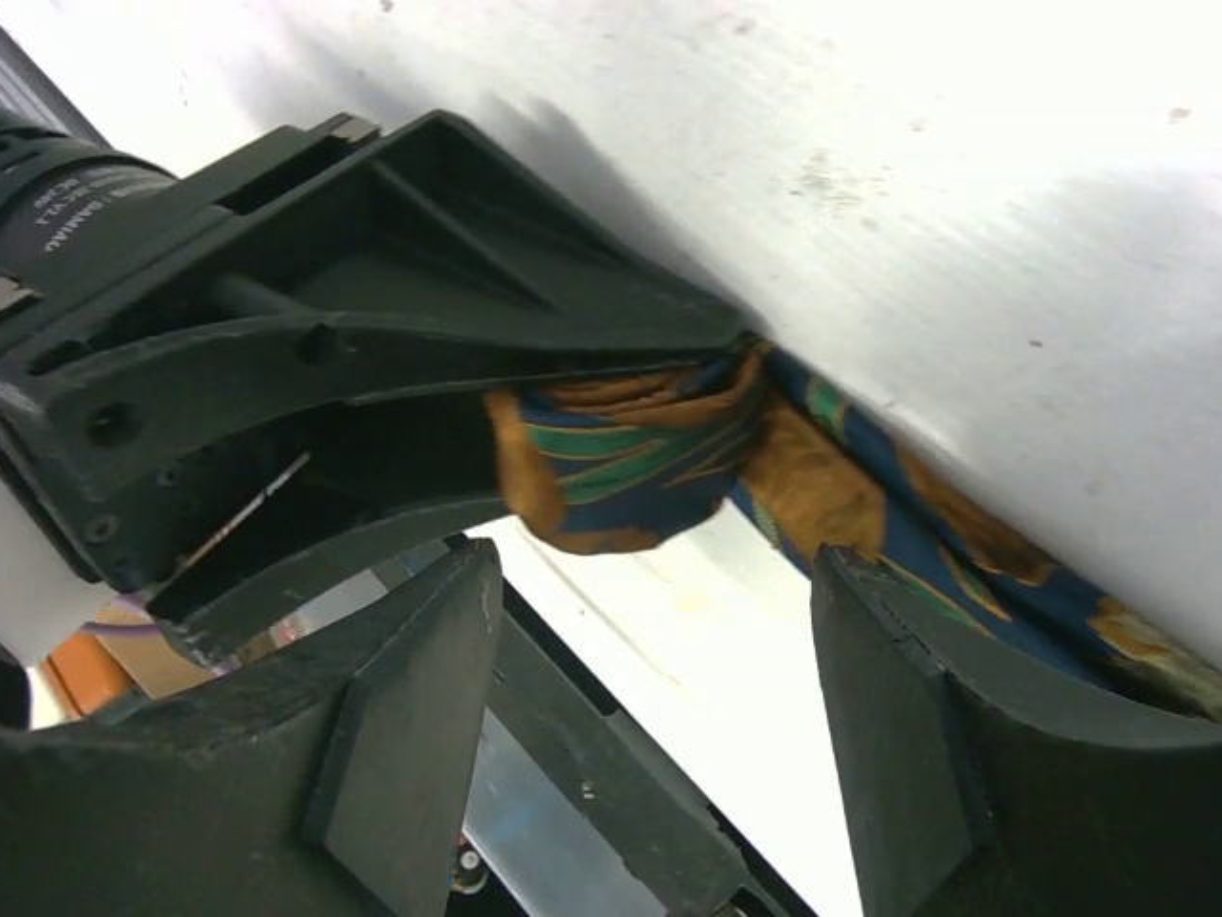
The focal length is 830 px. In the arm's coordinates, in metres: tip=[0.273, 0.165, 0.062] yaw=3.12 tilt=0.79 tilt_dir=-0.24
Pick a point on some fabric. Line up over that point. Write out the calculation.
Fabric: at (627, 453)
Going straight down, the gripper lands at: (799, 447)
Error right in the picture ≈ -0.017 m
Error up in the picture ≈ 0.008 m
Picture right, in the arm's axes = (cos(yaw), sin(yaw)) = (cos(3.12), sin(3.12)) = (-1.000, 0.022)
Picture up, in the arm's axes = (-sin(yaw), cos(yaw)) = (-0.022, -1.000)
Move = error right * picture right + error up * picture up = -0.017 * (-1.000, 0.022) + 0.008 * (-0.022, -1.000) = (0.017, -0.008) m
Target = tip + move = (0.273, 0.165) + (0.017, -0.008) = (0.290, 0.157) m
Distance to move = sqrt(0.017^2 + (-0.008)^2) = 0.019 m
Lined up before the move (within 0.02 m)? 0.019 < 0.02, so yes
